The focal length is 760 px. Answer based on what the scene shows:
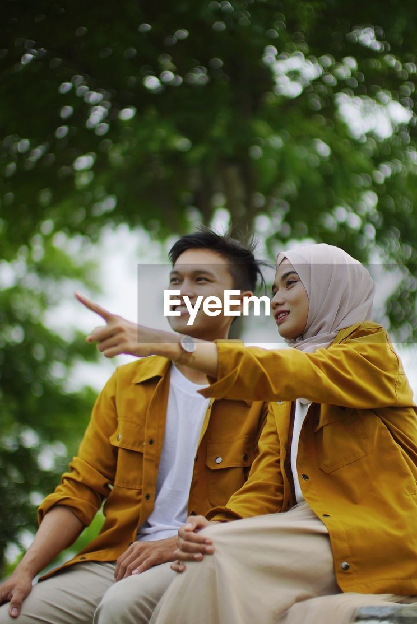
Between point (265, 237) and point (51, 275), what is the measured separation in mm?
4669

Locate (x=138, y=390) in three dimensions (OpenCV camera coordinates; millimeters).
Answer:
(-292, 327, 3172)

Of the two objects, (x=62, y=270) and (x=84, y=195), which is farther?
(x=62, y=270)

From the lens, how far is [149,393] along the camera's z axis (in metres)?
3.15

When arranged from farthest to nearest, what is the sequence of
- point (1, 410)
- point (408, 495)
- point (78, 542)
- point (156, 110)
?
point (78, 542) > point (1, 410) > point (156, 110) > point (408, 495)

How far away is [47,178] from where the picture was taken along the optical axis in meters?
6.37

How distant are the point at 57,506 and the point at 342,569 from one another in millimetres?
1241

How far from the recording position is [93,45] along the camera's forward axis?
525 centimetres

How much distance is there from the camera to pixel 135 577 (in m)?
2.51

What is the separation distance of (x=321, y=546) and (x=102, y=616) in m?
0.73

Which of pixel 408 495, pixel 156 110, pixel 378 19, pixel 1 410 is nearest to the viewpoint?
pixel 408 495

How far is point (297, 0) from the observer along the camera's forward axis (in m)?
4.84

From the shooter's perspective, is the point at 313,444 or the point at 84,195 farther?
the point at 84,195

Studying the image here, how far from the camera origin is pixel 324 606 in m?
2.09

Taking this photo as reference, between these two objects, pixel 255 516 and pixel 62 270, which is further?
pixel 62 270

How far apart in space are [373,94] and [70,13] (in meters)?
2.44

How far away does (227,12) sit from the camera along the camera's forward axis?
16.1 ft

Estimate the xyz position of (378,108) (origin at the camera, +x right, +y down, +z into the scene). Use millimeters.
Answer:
(1390, -1661, 6214)

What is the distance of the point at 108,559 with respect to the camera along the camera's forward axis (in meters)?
2.92

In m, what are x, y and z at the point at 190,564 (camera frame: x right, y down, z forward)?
(-0.05, 0.71, 2.14)

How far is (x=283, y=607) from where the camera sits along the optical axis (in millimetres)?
2188

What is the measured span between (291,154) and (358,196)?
35.9 inches

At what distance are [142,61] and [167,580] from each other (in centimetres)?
428
